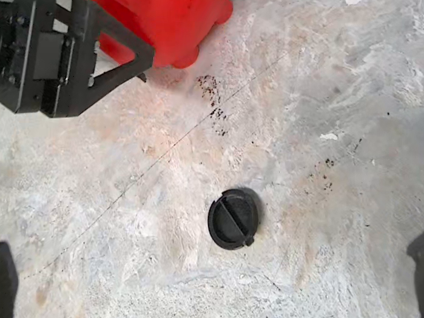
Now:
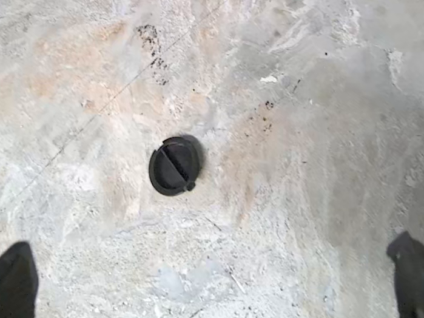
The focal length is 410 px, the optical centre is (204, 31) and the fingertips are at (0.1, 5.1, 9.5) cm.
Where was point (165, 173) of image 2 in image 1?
[224, 226]
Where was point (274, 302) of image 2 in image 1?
out of view
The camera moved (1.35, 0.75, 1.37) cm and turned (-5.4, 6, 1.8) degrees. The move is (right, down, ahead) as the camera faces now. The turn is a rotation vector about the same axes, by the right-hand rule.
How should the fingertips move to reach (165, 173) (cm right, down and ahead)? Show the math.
Match in image 1: (224, 226)
Lens distortion: small
Corrected for the turn = (224, 226) rotated by (5.4, -6, -1.8) degrees = (186, 180)
Disparity in x = 186 − 165 = 21 px
Pixels from centre = 186 − 204 = -18 px
Depth = (focal length × move right − pixels from centre × move ahead) / disparity = (410 × 1.35 − (-18) × 1.37) / 21 = (553.5 − (-24.66)) / 21 = 578.16 / 21 = 27.5 cm
Right of the camera ≈ -2.6 cm
Down from the camera ≈ 9.0 cm
Offset = (right, down, depth) − fingertips = (-2.6, 9.0, 27.5) − (0.1, 5.1, 9.5) = (-2.7, 3.9, 18.0) cm
Between the fingers? no
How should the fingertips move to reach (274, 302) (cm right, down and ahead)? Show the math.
Match in image 1: out of view, so can't triangulate
Estimated depth ≈ 22.7 cm
Right of the camera ≈ 3.9 cm
Down from the camera ≈ 14.0 cm
Offset = (right, down, depth) − fingertips = (3.9, 14.0, 22.7) − (0.1, 5.1, 9.5) = (3.8, 8.9, 13.2) cm
Between the fingers? no
